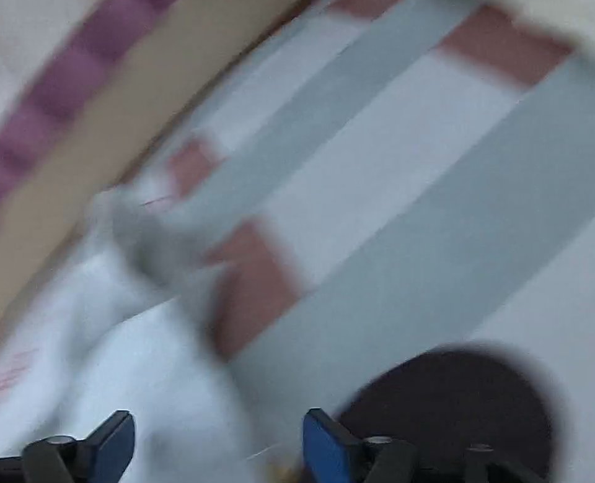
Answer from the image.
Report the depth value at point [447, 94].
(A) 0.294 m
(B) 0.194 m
B
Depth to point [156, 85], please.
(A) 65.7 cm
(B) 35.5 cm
B
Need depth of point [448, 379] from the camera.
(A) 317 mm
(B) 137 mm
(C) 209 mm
B
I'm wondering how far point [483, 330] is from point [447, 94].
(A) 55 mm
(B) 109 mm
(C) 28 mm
B
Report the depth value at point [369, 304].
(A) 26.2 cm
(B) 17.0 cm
B
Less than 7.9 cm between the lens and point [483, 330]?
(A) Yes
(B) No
B
